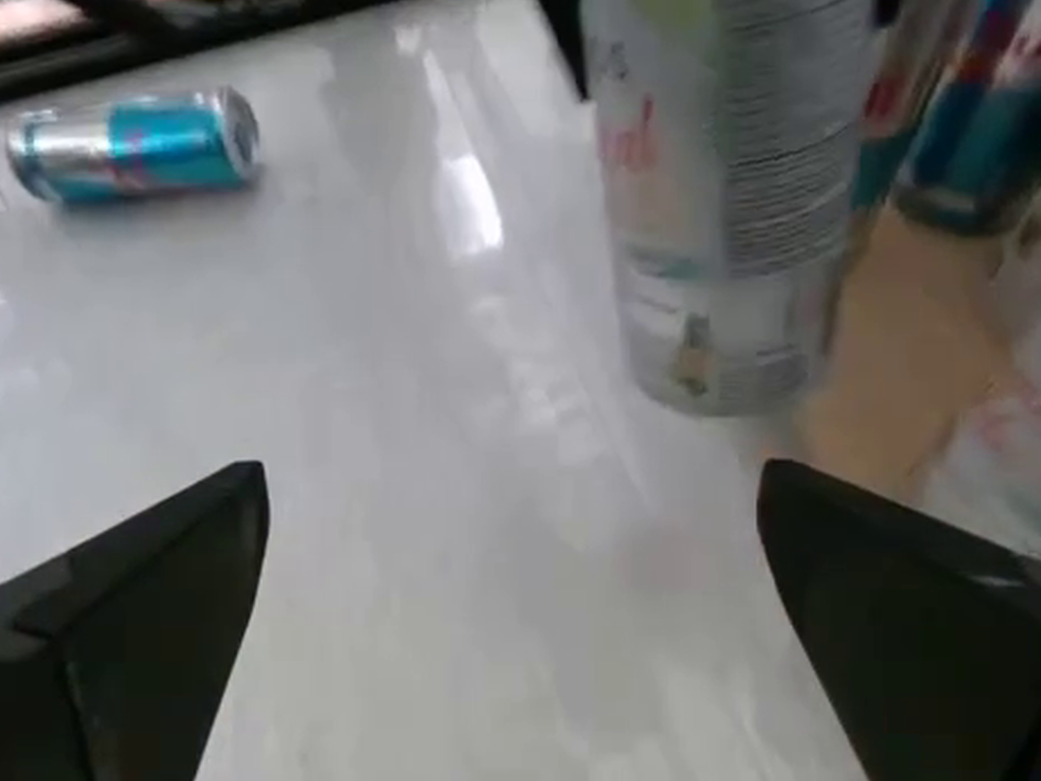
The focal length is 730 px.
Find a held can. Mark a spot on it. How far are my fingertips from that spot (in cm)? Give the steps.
Where the fingertips would meet: at (516, 502), depth ≈ 10.9 cm
Held can: at (719, 202), depth ≈ 15.2 cm
Ahead = object depth - fingertip depth = 15.2 - 10.9 = 4.3 cm
Right of the fingertips ≈ 4.7 cm
Down from the fingertips ≈ -5.5 cm
Distance = sqrt(ahead^2 + right^2 + down^2) = sqrt(4.3^2 + 4.7^2 + (-5.5)^2) = 8.4 cm
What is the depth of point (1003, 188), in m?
0.257
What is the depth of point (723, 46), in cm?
13.1
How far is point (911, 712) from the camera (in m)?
0.078
